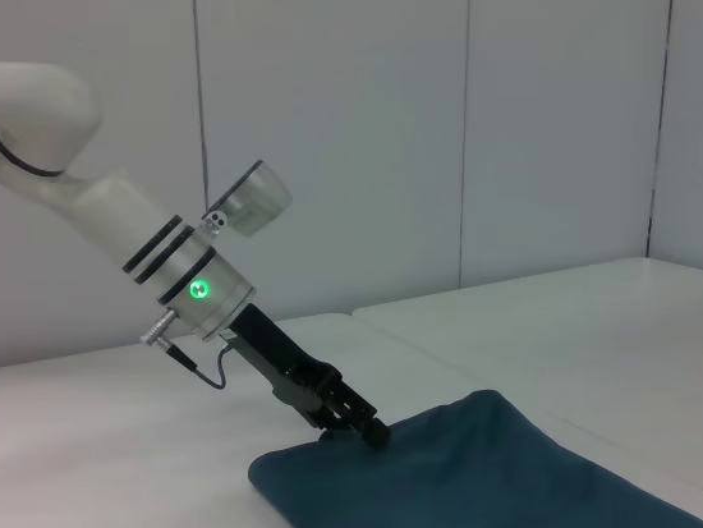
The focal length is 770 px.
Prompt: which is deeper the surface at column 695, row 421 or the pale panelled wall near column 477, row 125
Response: The pale panelled wall near column 477, row 125 is further.

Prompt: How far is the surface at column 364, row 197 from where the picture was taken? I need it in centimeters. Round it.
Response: Estimated at 103 centimeters.

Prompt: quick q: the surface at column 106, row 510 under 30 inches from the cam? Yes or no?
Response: yes

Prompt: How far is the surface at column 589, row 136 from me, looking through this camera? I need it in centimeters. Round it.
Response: The camera is 118 centimeters from the surface at column 589, row 136.

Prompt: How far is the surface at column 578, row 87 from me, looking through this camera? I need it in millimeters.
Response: It's 1143 millimeters away.

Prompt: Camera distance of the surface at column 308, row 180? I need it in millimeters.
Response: Roughly 990 millimeters from the viewpoint.

